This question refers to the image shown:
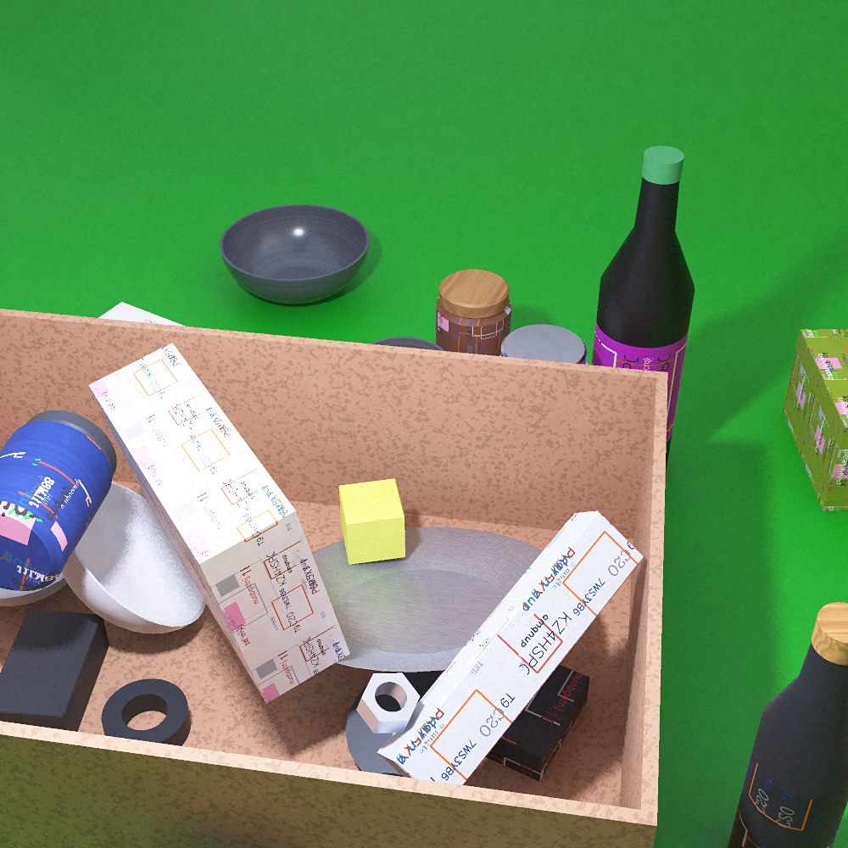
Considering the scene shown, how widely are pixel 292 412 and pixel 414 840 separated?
42.7 cm

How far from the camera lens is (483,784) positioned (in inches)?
34.35

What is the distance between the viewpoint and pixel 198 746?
89.7 cm

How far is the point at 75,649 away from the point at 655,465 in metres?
0.436

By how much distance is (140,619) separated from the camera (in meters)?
0.914

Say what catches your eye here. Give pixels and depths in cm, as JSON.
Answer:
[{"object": "jar", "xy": [49, 494], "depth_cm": 83.0}]

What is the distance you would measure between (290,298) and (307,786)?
704 millimetres

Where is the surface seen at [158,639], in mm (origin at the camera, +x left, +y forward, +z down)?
(203, 975, 165)

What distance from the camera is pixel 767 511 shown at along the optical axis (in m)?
1.093

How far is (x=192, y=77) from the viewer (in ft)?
5.912

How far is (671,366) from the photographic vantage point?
1.043m

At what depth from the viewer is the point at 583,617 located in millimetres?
807

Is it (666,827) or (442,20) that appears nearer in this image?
(666,827)

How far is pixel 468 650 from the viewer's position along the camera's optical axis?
0.808 m

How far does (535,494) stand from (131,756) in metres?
0.453

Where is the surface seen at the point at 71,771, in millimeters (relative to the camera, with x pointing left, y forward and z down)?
(197, 711, 194)

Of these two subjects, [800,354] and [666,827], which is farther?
[800,354]

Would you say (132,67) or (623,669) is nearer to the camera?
(623,669)
